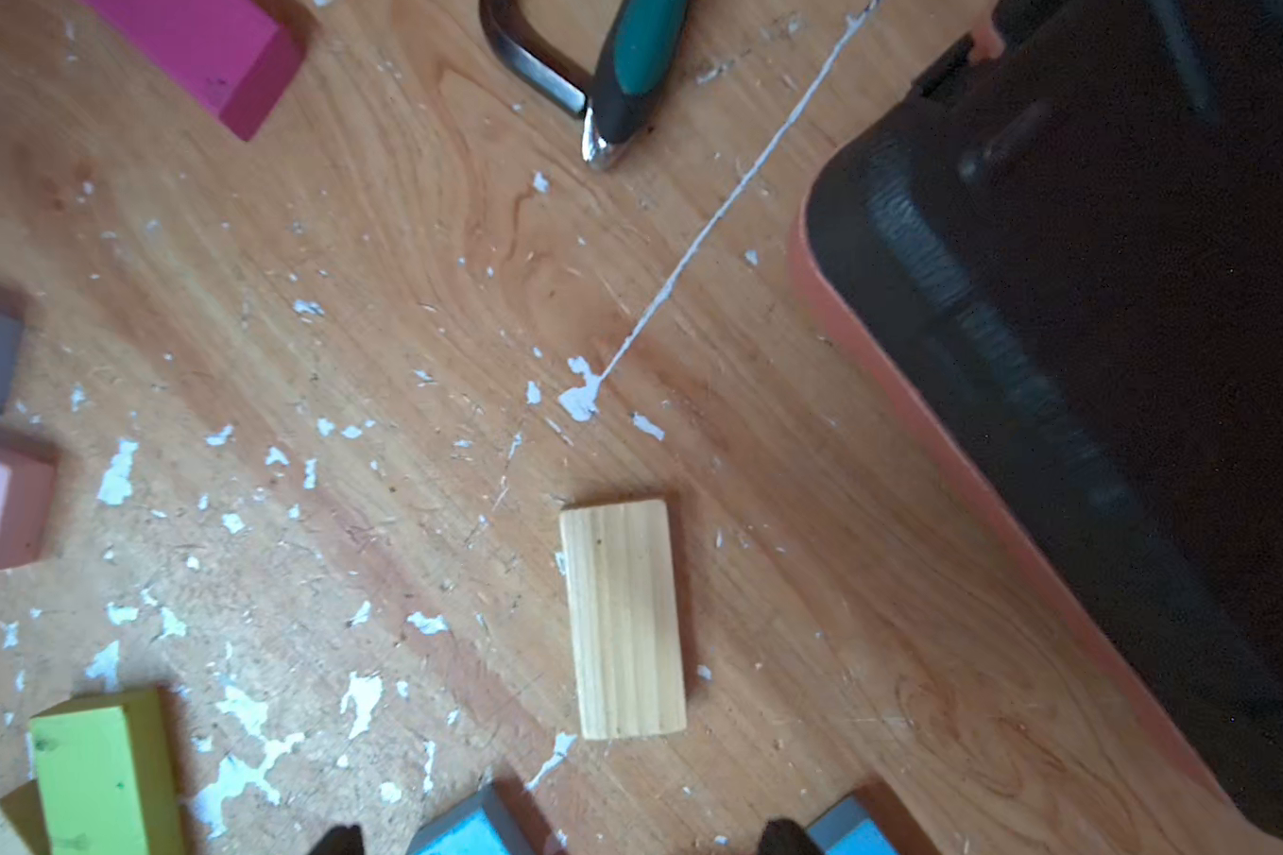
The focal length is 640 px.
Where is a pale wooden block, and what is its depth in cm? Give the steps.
Pixel: (619, 621)
Opposite edges: (612, 502), (634, 737)
Size in the image = √((634 - 612)² + (737 - 502)²) = 236 px
Physical size ≈ 6.1 cm
Depth = focal length · physical size / size in the image = 640 · 6.1 / 236 = 16.5 cm
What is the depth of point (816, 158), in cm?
17.9
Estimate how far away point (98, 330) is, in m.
0.191
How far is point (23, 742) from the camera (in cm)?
19.8
